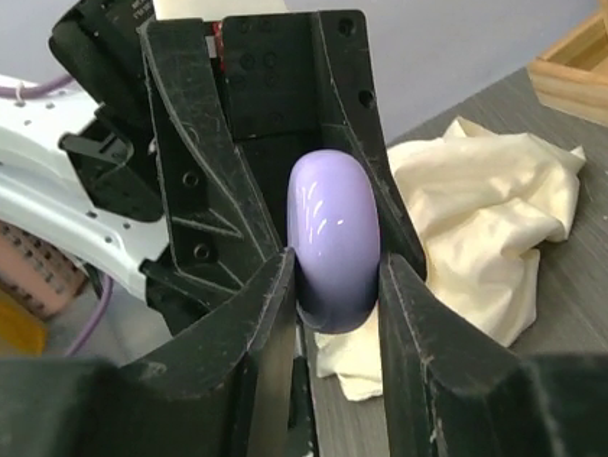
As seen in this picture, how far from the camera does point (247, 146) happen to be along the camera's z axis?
23.8 cm

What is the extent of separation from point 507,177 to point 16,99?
378mm

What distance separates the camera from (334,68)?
0.742 feet

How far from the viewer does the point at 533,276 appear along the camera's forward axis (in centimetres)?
42.5

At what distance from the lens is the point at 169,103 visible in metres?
0.203

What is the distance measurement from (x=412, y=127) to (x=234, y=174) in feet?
1.994

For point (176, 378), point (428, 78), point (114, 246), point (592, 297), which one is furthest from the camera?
point (428, 78)

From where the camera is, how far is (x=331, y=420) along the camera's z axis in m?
0.461

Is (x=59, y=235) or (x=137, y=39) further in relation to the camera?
(x=59, y=235)

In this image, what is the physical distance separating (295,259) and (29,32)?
0.661 metres

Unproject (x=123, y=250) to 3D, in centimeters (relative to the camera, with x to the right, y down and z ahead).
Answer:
(-14.3, 1.7, 46.4)

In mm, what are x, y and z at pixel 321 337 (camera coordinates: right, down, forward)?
(16, 97, 513)

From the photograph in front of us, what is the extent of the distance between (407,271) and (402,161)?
0.362 meters

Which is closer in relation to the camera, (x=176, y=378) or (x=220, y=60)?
(x=176, y=378)

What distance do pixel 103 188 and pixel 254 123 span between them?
168 millimetres

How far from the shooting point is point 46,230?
48.0 centimetres

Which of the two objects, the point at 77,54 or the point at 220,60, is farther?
the point at 77,54

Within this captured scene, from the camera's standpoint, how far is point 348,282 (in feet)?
0.436

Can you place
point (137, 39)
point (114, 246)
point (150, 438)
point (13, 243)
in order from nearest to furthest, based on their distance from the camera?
point (150, 438) < point (137, 39) < point (114, 246) < point (13, 243)

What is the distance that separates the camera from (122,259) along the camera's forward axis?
18.30 inches

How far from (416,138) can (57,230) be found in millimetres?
420

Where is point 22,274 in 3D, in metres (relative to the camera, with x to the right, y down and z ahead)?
(-0.383, 0.061, 0.806)

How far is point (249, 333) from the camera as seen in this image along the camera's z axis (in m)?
0.092
